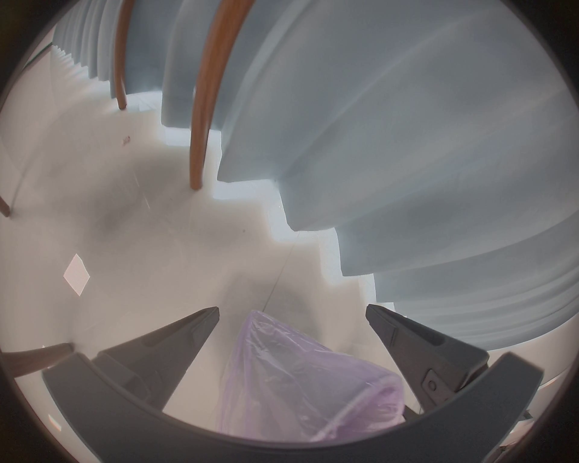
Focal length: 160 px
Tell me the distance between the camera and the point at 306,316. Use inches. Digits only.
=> 14.3
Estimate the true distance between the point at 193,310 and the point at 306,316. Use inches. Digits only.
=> 10.3
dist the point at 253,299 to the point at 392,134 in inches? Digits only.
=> 14.3
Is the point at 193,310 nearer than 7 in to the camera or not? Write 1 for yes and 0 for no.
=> 0
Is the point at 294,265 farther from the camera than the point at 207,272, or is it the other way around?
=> point at 294,265
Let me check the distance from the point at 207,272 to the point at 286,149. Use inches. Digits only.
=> 10.7
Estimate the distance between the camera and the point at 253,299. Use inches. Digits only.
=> 11.9
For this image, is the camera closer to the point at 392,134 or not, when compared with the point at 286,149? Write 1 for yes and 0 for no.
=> 1
